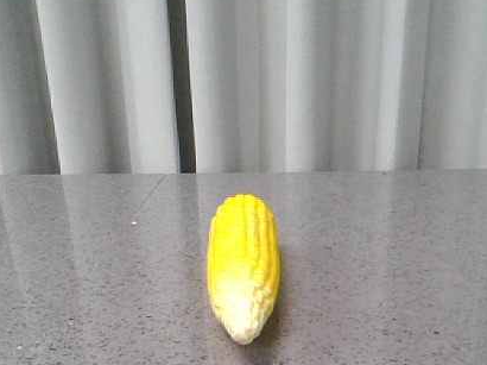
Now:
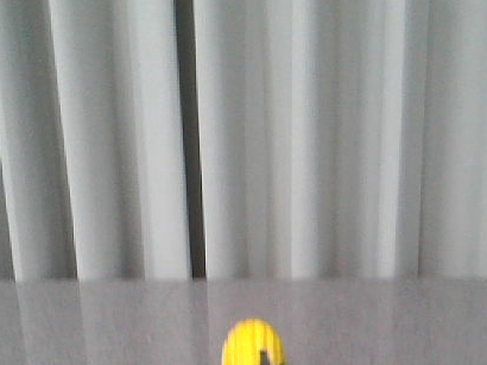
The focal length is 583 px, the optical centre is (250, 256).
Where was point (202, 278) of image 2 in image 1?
[191, 173]
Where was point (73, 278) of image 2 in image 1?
[55, 173]
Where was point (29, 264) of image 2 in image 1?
[8, 157]
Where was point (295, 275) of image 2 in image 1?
[289, 169]
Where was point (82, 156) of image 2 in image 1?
[59, 36]
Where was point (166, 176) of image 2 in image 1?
[151, 59]
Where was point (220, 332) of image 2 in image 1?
[209, 216]
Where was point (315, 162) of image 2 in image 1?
[311, 41]
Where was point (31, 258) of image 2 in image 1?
[10, 151]
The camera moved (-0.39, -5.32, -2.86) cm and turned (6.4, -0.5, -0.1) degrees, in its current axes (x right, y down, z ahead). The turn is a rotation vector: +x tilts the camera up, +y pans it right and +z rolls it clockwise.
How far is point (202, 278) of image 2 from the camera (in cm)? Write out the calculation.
Same point in image 1: (191, 173)
Lens distortion: small
Without the rotation = (191, 173) rotated by (-6.4, 0.5, 0.1) degrees = (197, 239)
Disparity in y = 239 - 278 = -39 px
Pixels from centre = 239 - 256 = -17 px
Depth = (focal length * move down - pixels from centre * move ahead) / disparity = (583 * (-5.32) - (-17) * (-2.86)) / (-39) = (-3101.56 - 48.62) / (-39) = -3150.18 / (-39) = 80.8 cm
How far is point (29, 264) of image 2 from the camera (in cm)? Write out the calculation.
Same point in image 1: (8, 157)
Lens distortion: small
Without the rotation = (8, 157) rotated by (-6.4, 0.5, 0.1) degrees = (17, 223)
Disparity in y = 223 - 264 = -41 px
Pixels from centre = 223 - 256 = -33 px
Depth = (focal length * move down - pixels from centre * move ahead) / disparity = (583 * (-5.32) - (-33) * (-2.86)) / (-41) = (-3101.56 - 94.38) / (-41) = -3195.94 / (-41) = 77.9 cm
